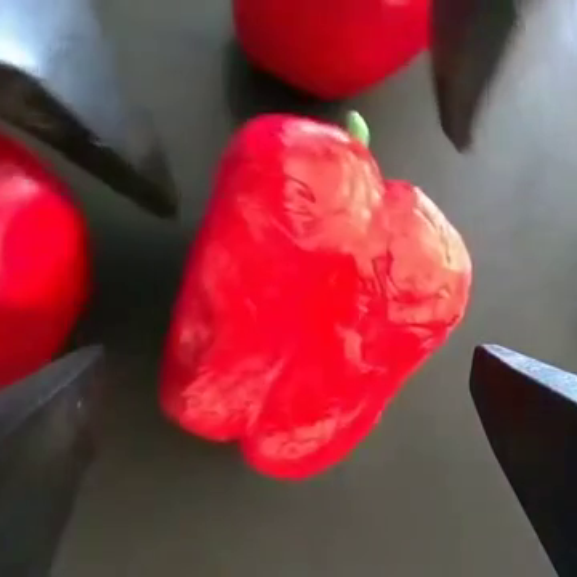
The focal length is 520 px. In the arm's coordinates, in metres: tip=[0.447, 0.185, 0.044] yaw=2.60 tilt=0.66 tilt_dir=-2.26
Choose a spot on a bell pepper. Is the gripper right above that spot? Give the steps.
Bell pepper: pixel (303, 289)
Spot straight below the gripper: (307, 378)
Error right in the image ≈ -0.004 m
Error up in the image ≈ 0.014 m
Image right, in the arm's axes = (cos(yaw), sin(yaw)) = (cos(2.60), sin(2.60)) = (-0.857, 0.516)
Image up, in the arm's axes = (-sin(yaw), cos(yaw)) = (-0.516, -0.857)
Move = error right * image right + error up * image up = -0.004 * (-0.857, 0.516) + 0.014 * (-0.516, -0.857) = (-0.004, -0.014) m
Target = tip + move = (0.447, 0.185) + (-0.004, -0.014) = (0.443, 0.171) m
Length of the move = sqrt((-0.004)^2 + (-0.014)^2) = 0.015 m
Lined up (within 0.02 m)? 0.015 < 0.02, so yes
